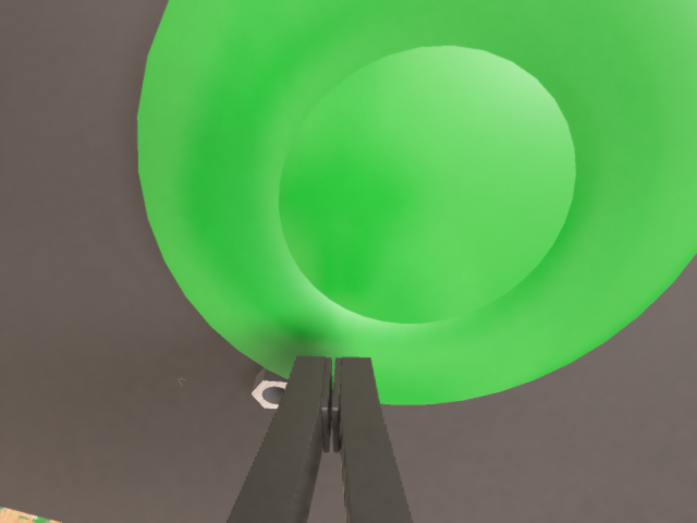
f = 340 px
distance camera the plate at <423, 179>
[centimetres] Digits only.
10
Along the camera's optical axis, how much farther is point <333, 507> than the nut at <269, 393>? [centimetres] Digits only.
7
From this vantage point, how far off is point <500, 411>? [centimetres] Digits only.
17
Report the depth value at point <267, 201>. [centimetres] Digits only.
11
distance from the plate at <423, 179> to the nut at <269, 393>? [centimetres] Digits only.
12
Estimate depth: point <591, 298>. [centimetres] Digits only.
12
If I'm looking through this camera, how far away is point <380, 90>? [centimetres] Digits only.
9
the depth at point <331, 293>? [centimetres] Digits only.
13
